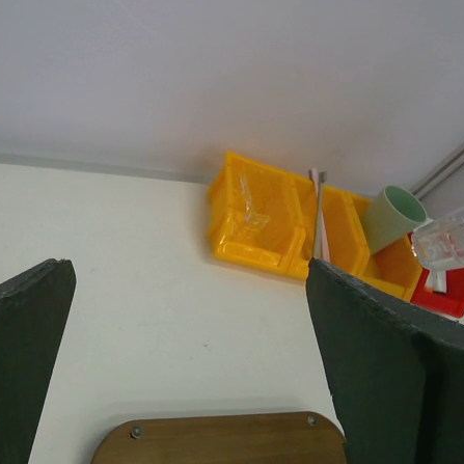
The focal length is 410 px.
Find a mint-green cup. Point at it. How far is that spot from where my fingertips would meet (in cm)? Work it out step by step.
Where the fingertips would meet: pixel (186, 268), depth ≈ 14.9 cm
Mint-green cup: pixel (397, 212), depth ≈ 65.9 cm
Forward = object depth - fingertip depth = 65.9 - 14.9 = 51.0 cm
Right of the fingertips ≈ 34.4 cm
Down from the fingertips ≈ -2.9 cm
Straight-line distance = sqrt(forward^2 + right^2 + down^2) = sqrt(51.0^2 + 34.4^2 + (-2.9)^2) = 61.6 cm
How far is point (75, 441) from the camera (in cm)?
39.9
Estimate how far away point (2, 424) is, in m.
0.10
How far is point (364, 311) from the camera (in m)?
0.10
